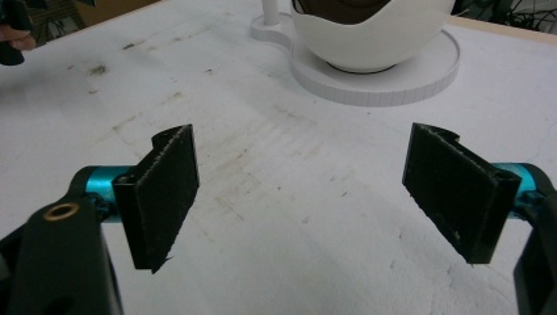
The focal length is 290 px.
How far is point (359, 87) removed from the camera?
0.798ft

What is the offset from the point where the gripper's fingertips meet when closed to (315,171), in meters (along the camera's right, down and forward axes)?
(0.018, 0.004, 0.090)

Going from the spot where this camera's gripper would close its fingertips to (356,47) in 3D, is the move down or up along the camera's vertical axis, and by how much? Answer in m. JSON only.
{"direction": "up", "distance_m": 0.092}

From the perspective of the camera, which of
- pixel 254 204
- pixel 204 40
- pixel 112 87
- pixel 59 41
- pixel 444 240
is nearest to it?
pixel 444 240

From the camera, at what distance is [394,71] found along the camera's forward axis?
0.833 feet

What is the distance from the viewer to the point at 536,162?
18.5 centimetres

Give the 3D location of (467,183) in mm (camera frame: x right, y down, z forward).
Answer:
(53, 7, 79)

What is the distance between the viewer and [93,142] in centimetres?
25.9

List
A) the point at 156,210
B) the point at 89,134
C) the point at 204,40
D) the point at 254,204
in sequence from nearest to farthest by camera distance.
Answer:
the point at 156,210
the point at 254,204
the point at 89,134
the point at 204,40

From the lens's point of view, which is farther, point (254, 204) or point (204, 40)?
point (204, 40)

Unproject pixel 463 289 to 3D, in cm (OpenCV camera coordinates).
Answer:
(9.1, 6.5, 13.9)

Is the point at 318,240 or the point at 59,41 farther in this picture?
the point at 59,41

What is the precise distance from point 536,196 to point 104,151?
0.919 ft

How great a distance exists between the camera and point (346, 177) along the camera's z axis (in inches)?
7.72

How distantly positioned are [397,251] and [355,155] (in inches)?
2.94

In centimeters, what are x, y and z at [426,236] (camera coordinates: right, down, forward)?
(8.3, 4.5, 16.0)

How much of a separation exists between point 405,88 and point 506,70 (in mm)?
110

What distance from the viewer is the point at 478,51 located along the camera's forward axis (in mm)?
287

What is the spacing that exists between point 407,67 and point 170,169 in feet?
0.800

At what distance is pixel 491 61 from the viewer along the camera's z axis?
273 mm

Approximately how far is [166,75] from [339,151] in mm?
229

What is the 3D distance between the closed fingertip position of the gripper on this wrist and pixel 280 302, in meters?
0.076

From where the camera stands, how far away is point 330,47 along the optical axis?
9.24 inches

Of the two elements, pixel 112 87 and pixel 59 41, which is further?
pixel 59 41

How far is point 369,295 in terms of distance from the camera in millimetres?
143

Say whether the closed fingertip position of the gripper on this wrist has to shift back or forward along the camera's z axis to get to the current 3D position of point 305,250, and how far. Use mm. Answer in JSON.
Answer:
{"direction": "forward", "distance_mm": 51}

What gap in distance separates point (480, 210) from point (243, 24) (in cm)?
40.6
